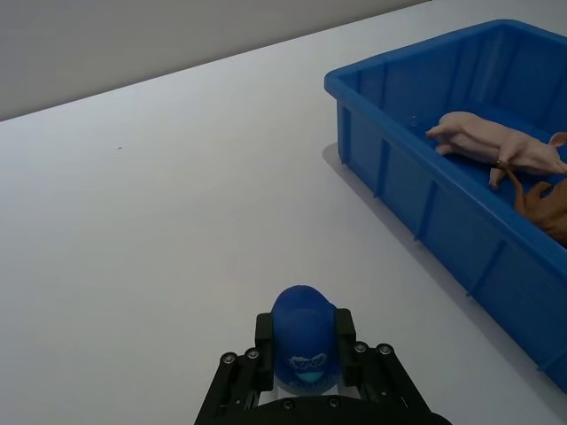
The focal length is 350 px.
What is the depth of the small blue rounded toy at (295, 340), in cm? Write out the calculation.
Physical span ≈ 2.9 cm
Opposite edges: (273, 341), (338, 339)
Span in the image = √((338 − 273)² + (341 − 339)²) = 65 px
Depth = focal length × physical span ÷ span in the image = 350 × 2.9 ÷ 65 = 15.6 cm
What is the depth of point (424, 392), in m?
0.170
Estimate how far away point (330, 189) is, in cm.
26.7
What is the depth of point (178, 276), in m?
0.218
